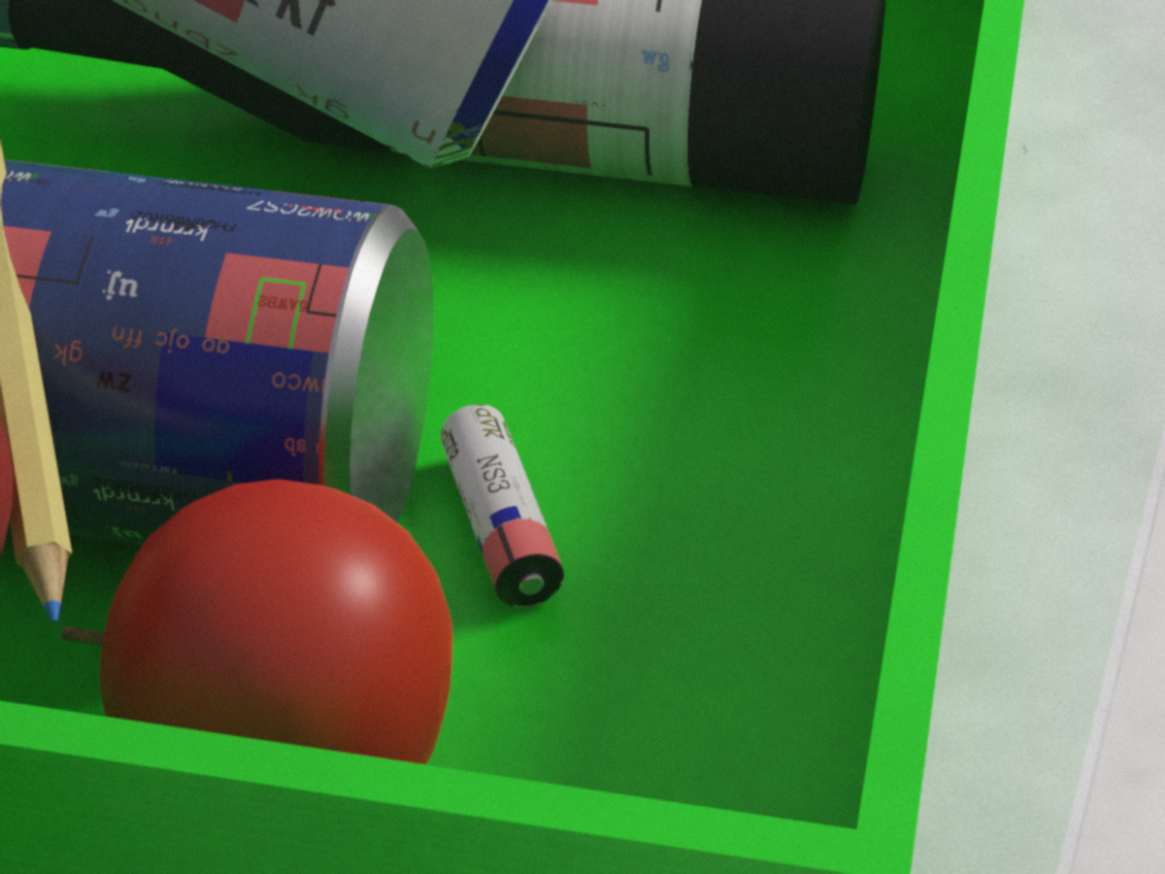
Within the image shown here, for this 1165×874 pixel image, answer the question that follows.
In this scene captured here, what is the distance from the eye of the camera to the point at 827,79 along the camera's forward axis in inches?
23.35

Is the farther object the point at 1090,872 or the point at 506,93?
the point at 1090,872

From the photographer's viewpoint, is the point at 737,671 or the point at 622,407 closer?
the point at 737,671

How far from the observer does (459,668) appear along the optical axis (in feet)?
1.665

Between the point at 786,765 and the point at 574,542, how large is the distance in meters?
0.075

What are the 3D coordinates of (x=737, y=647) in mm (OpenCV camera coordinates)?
(31, 42, 513)

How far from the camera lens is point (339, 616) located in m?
0.433

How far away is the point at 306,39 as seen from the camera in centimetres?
52.9

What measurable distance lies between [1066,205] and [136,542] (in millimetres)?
255

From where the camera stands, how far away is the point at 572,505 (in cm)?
54.6

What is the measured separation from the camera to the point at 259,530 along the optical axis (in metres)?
0.440

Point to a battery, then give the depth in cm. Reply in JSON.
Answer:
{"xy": [501, 507], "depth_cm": 52.4}

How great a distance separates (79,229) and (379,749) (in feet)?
0.413

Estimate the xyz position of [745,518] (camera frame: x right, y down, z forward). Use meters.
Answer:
(0.034, 0.017, 0.543)

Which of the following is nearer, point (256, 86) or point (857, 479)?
point (857, 479)

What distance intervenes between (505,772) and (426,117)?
140mm

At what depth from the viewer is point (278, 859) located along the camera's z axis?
39.7 centimetres

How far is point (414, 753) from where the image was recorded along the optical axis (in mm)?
448
